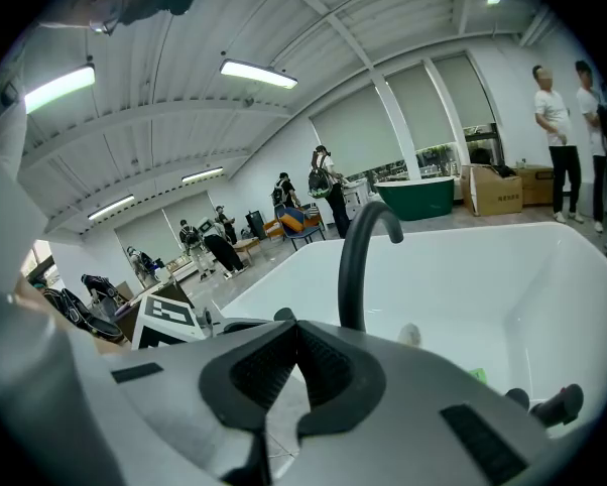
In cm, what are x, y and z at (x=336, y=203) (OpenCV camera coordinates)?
(47.6, -57.7, 214.6)

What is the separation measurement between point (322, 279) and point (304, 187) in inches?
121.61

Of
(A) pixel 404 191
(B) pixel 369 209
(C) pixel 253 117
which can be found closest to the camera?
(B) pixel 369 209

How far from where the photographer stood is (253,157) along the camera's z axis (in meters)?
3.91

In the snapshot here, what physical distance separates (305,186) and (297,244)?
4.979ft

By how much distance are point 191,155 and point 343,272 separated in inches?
156.92

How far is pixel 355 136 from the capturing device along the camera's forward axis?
2.48m

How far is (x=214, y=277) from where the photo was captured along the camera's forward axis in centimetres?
302.3

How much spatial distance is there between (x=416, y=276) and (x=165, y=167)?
4.10 meters

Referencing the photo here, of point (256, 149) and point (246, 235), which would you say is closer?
point (256, 149)

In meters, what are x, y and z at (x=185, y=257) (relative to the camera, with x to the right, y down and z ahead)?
(-3.444, 0.425, 3.749)

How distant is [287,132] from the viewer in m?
3.09

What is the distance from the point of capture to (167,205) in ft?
10.80

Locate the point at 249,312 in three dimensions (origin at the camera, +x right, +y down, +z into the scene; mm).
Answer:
(-250, 322, 649)

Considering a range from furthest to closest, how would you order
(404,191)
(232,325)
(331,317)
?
(404,191) > (331,317) > (232,325)

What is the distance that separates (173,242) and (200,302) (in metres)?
2.58

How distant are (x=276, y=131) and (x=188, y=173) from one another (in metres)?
2.49

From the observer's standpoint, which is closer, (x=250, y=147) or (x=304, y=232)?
(x=304, y=232)

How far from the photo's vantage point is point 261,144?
131.71 inches

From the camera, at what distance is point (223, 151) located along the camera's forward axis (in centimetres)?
313.6

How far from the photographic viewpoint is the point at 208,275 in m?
3.24

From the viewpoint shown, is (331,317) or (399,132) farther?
(399,132)

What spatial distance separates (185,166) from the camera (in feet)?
8.41
